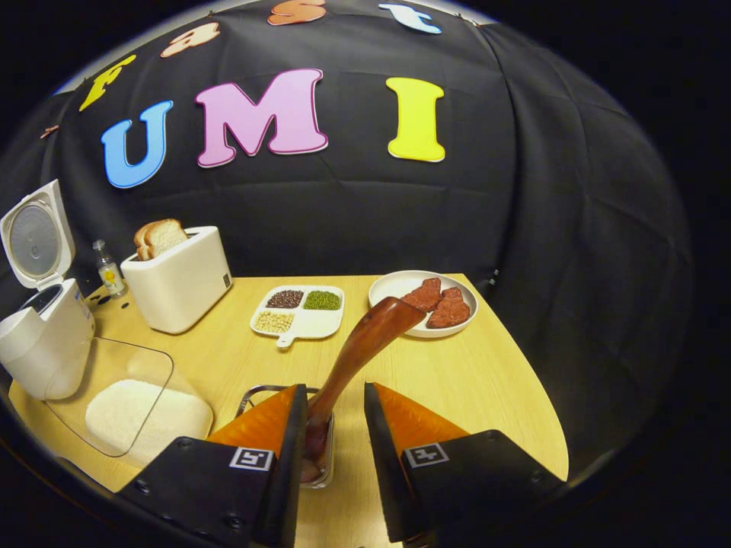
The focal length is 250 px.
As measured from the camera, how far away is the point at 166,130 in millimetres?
379

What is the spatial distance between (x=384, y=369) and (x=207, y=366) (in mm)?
261

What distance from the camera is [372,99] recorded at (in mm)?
458

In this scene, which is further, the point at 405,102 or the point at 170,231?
the point at 405,102

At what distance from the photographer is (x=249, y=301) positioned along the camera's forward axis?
0.450 meters

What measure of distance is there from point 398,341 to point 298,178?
18.53 inches

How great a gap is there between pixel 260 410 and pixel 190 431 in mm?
154

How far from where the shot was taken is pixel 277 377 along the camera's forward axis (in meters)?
0.285

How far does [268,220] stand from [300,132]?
0.893 feet

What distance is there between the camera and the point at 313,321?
38.8cm

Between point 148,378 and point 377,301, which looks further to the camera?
point 377,301

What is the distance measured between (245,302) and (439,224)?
542 mm

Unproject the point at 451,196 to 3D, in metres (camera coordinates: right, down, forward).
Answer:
(0.243, -0.239, 0.615)

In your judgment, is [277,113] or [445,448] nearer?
[445,448]

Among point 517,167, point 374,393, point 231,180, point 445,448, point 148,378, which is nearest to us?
point 445,448

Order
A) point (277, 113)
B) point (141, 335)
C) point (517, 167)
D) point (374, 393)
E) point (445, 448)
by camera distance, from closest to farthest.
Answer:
1. point (445, 448)
2. point (374, 393)
3. point (141, 335)
4. point (277, 113)
5. point (517, 167)

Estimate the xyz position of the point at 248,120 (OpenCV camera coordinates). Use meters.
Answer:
(-0.268, -0.439, 0.435)

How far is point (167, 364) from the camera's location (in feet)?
0.566

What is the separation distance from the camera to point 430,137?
527mm

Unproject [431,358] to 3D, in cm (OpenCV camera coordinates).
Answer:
(9.6, 13.2, 31.4)

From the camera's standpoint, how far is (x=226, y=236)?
0.574 meters

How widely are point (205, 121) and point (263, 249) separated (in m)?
0.454

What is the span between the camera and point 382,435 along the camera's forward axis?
0.272ft
